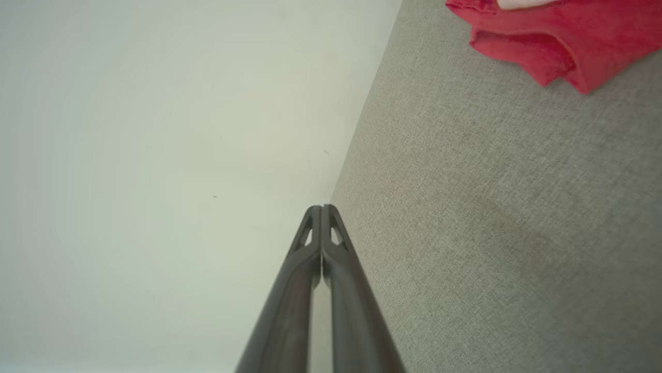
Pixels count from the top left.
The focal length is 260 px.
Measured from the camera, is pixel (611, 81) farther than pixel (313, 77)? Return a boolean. False
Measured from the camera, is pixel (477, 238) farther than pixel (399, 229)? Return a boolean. False
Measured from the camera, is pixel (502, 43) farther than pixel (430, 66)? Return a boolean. False
